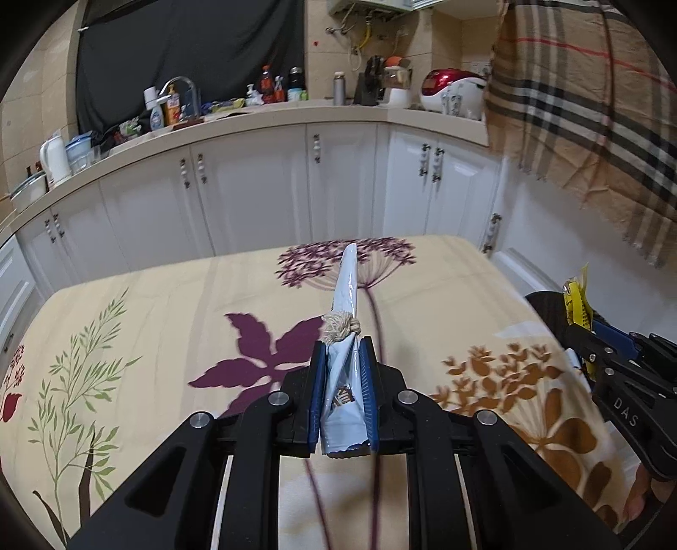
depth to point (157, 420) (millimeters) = 145
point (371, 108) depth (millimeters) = 858
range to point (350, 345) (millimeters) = 116
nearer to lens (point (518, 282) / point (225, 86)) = point (518, 282)
